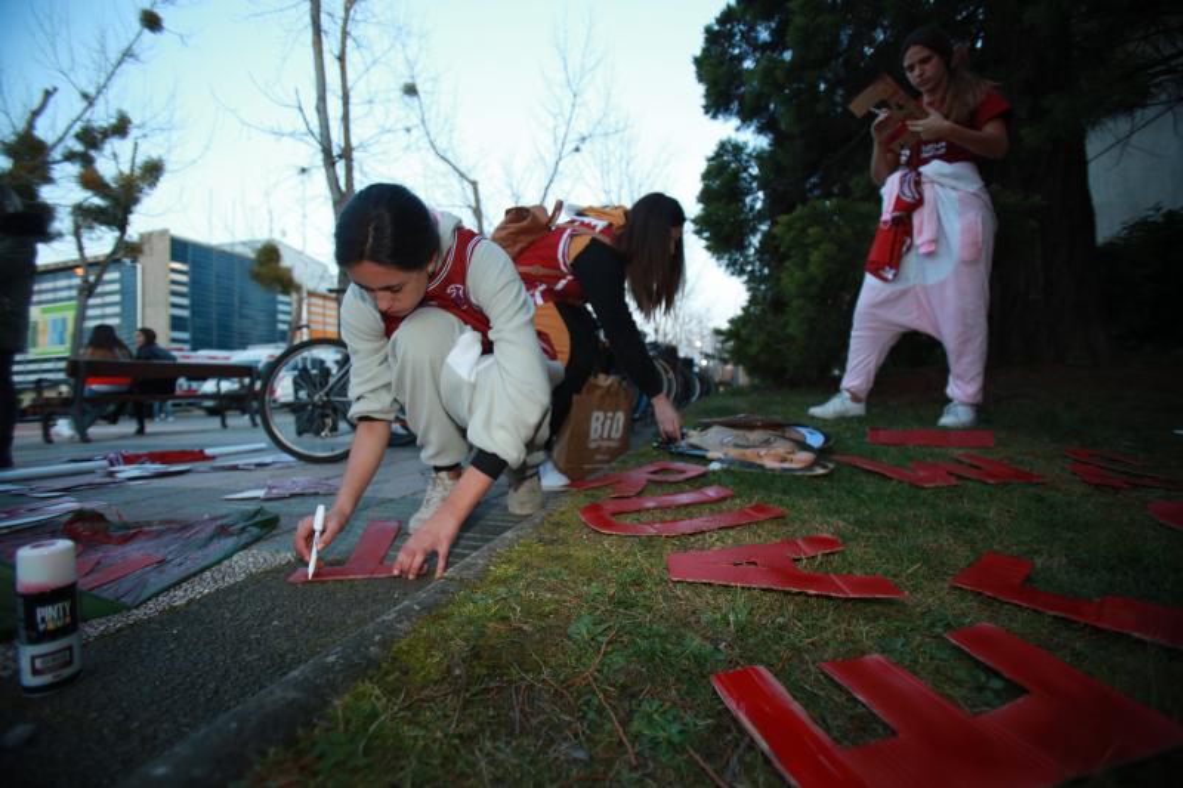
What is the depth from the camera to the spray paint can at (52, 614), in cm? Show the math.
Opposite edges: (44, 540), (49, 688)
Real size across the line of sight: about 23.6 cm
Size in pixels = sqrt((49 - 44)^2 + (688 - 540)^2) = 148 px
Focal length: about 540 px
Distance = focal length * real size / size in pixels = 540 * 23.6 / 148 = 86.1 cm
